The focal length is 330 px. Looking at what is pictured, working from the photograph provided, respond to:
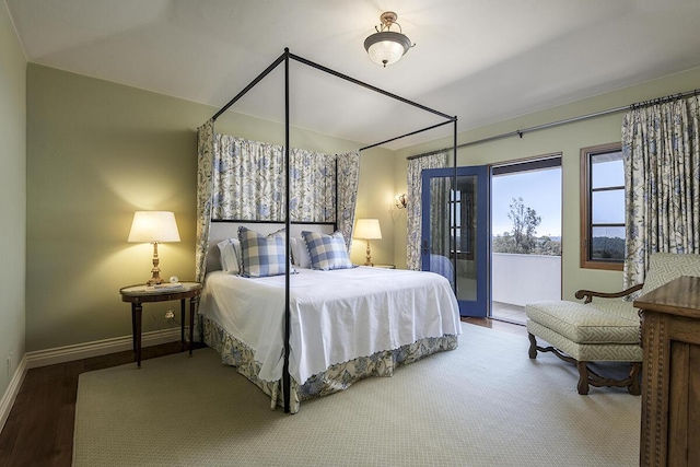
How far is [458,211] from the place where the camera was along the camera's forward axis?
4.71m

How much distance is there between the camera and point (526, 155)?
4.11 meters

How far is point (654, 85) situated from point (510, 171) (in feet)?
6.40

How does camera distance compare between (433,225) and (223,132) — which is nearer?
(223,132)

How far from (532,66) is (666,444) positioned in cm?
337

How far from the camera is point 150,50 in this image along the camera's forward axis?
2.93 m

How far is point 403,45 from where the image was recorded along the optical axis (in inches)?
98.1

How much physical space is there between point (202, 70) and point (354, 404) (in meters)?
3.30

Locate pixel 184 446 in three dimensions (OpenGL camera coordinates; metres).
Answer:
(-0.90, -1.16, -1.79)

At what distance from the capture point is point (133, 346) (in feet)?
10.5

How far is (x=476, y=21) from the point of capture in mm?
2670

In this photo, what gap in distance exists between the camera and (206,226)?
3.31 metres

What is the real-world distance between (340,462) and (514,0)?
3.25 m

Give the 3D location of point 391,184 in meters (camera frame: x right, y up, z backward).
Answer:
(0.71, 0.86, -5.71)

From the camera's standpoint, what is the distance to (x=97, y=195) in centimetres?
309

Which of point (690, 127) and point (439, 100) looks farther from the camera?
point (439, 100)

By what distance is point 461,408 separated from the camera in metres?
2.16

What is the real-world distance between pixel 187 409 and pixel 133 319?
1.16 m

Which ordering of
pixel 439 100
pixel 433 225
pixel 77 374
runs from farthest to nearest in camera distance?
pixel 433 225 → pixel 439 100 → pixel 77 374

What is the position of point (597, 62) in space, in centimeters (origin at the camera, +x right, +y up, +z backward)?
(235, 162, -312)

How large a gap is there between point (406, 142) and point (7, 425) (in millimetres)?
5340

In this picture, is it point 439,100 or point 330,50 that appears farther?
point 439,100

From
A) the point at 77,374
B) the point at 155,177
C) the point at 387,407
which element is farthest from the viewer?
the point at 155,177
